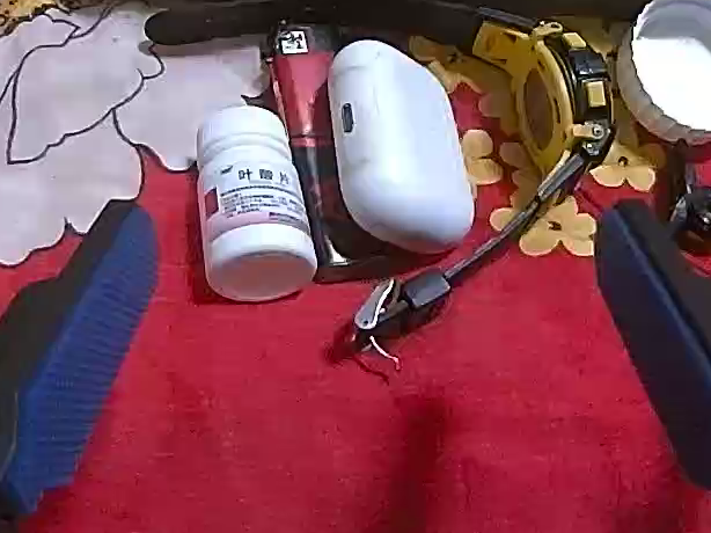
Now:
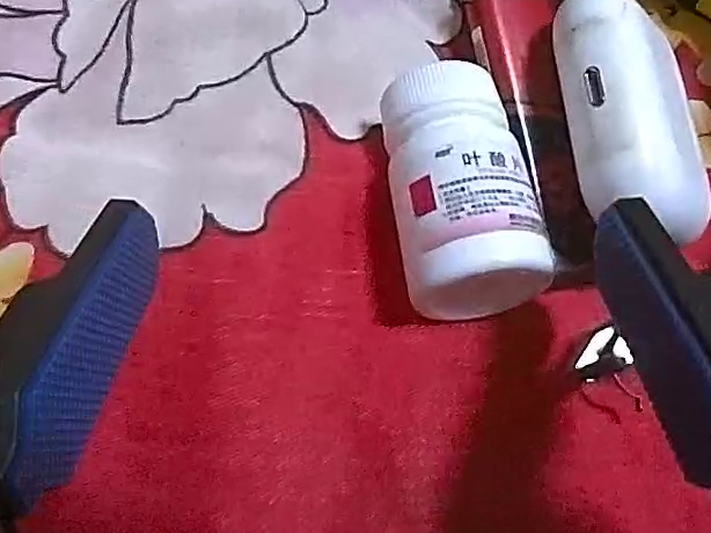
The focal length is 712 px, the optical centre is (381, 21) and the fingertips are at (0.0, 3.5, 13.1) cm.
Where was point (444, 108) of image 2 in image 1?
[233, 139]
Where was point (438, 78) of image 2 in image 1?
[231, 117]
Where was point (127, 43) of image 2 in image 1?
[13, 104]
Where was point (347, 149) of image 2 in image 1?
[175, 177]
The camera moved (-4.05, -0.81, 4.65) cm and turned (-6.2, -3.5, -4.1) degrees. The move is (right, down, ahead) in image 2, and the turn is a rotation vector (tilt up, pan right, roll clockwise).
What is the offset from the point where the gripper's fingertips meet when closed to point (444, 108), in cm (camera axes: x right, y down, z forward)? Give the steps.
Match in image 1: (233, 139)
Lens distortion: small
Without the rotation = (233, 139) rotated by (6.2, 3.5, 4.1) degrees = (274, 51)
Shift in x = 274 - 444 = -170 px
Pixels from centre = 274 - 381 = -107 px
Depth = (focal length × move right - pixels from centre × move ahead) / shift = (712 × (-4.05) - (-107) × 4.65) / (-170) = (-2883.6 - (-497.55)) / (-170) = -2386.05 / (-170) = 14.0 cm
Right of the camera = (x - centre x) × depth / focal length = (444 - 381) × 14.0 / 712 = 1.2 cm
Down from the camera = (y - centre y) × depth / focal length = (108 - 21) × 14.0 / 712 = 1.7 cm
Offset = (right, down, depth) - fingertips = (1.2, 1.7, 14.0) - (0.0, 3.5, 13.1) = (1.2, -1.8, 0.9) cm
Between the fingers? maybe
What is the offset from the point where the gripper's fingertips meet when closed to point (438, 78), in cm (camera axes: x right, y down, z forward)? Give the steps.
Match in image 1: (231, 117)
Lens distortion: small
Without the rotation = (231, 117) rotated by (6.2, 3.5, 4.1) degrees = (273, 30)
Shift in x = 273 - 438 = -165 px
Pixels from centre = 273 - 381 = -108 px
Depth = (focal length × move right - pixels from centre × move ahead) / shift = (712 × (-4.05) - (-108) × 4.65) / (-165) = (-2883.6 - (-502.2)) / (-165) = -2381.4 / (-165) = 14.4 cm
Right of the camera = (x - centre x) × depth / focal length = (438 - 381) × 14.4 / 712 = 1.2 cm
Down from the camera = (y - centre y) × depth / focal length = (78 - 21) × 14.4 / 712 = 1.2 cm
Offset = (right, down, depth) - fingertips = (1.2, 1.2, 14.4) - (0.0, 3.5, 13.1) = (1.2, -2.3, 1.3) cm
Between the fingers? no
